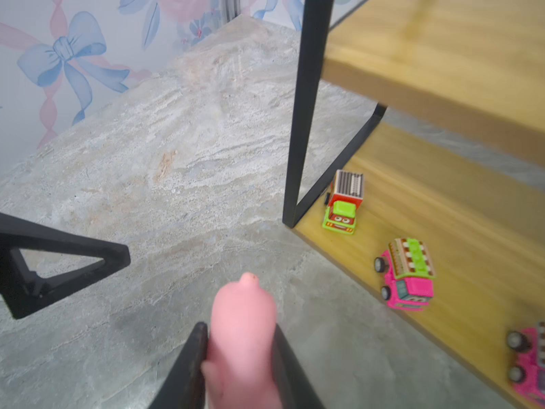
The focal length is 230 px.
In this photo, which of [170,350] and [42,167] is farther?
[42,167]

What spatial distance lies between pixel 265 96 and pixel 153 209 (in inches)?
9.73

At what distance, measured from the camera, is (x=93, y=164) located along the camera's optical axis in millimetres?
303

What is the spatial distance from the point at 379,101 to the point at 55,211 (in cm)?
37.0

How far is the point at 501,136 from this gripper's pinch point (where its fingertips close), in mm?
120

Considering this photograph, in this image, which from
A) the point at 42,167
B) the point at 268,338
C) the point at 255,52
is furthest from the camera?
the point at 255,52

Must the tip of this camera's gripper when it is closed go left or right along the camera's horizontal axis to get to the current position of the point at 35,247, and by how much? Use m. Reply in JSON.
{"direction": "left", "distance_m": 0.117}

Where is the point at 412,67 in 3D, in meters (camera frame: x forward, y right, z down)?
(0.106, 0.057, -0.053)

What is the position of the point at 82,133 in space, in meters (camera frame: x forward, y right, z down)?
(0.335, -0.314, -0.111)

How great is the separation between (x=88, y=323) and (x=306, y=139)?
0.845ft

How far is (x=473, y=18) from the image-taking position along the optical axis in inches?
4.95

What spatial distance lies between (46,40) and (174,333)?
452 millimetres

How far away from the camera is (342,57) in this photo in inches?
4.34

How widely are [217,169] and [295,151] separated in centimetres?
16.8

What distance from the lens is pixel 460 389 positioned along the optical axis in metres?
0.203

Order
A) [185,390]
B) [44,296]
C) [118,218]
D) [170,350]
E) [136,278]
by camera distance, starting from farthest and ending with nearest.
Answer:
[118,218]
[136,278]
[170,350]
[44,296]
[185,390]

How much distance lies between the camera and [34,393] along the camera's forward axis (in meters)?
0.173

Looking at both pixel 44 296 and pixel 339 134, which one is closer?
pixel 44 296

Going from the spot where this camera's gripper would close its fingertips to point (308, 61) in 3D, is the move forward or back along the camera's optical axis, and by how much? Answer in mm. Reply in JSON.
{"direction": "forward", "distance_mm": 20}

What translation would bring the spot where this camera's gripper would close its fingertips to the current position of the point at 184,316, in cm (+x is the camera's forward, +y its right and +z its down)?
(11.9, -6.9, 5.2)

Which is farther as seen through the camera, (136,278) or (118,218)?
(118,218)

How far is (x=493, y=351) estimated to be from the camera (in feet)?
0.680

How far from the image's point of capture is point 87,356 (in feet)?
0.624

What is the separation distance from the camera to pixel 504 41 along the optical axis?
11.4cm

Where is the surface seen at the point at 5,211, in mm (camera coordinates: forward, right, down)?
(259, -364, 9)

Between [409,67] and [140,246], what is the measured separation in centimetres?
27.0

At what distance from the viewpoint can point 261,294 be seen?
85mm
